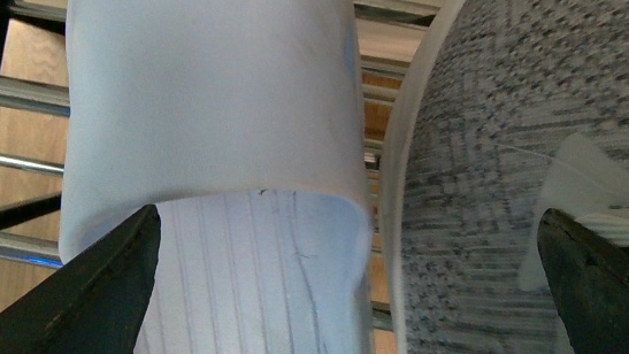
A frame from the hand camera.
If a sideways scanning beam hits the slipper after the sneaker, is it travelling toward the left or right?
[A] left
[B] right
[A] left
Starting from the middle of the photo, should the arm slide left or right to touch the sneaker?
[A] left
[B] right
[B] right
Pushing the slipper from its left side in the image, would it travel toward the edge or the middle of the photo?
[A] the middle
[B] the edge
[A] the middle
